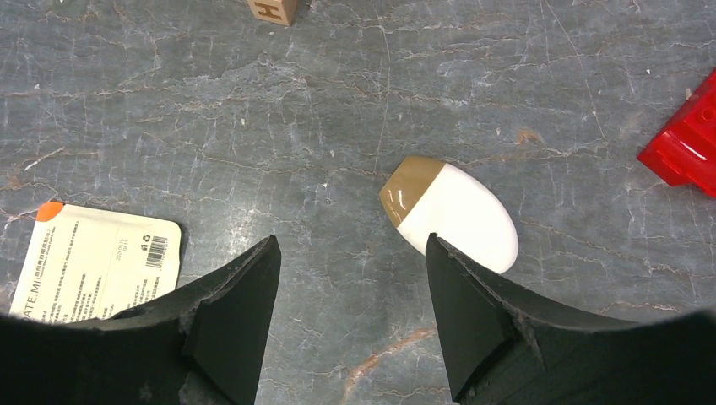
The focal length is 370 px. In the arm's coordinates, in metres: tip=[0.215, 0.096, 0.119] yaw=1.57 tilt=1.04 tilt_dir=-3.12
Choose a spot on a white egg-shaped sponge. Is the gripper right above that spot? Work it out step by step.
White egg-shaped sponge: at (452, 213)
Spot straight below the gripper: (360, 250)
Gap right in the image ≈ 0.061 m
Gap up in the image ≈ 0.023 m
Image right, in the arm's axes = (cos(yaw), sin(yaw)) = (cos(1.57), sin(1.57)) = (0.001, 1.000)
Image up, in the arm's axes = (-sin(yaw), cos(yaw)) = (-1.000, 0.001)
Move = gap right * image right + gap up * image up = 0.061 * (0.001, 1.000) + 0.023 * (-1.000, 0.001) = (-0.023, 0.061) m
New position = tip + move = (0.215, 0.096) + (-0.023, 0.061) = (0.192, 0.157) m
Distance to move = sqrt((-0.023)^2 + 0.061^2) = 0.065 m
Lined up (within 0.02 m)? 0.065 >= 0.02, so no
